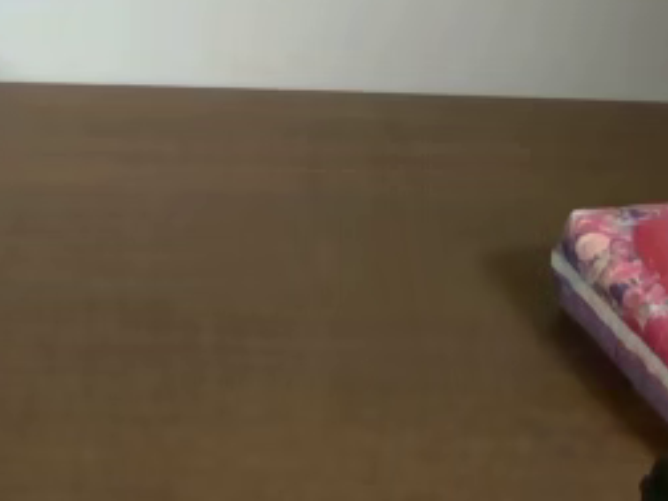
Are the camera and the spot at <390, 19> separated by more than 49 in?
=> No
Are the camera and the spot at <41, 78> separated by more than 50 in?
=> No
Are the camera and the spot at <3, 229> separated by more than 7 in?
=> Yes
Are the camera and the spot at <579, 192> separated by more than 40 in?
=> No
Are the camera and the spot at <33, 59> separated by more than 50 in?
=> No
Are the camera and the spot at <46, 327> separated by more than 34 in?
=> No
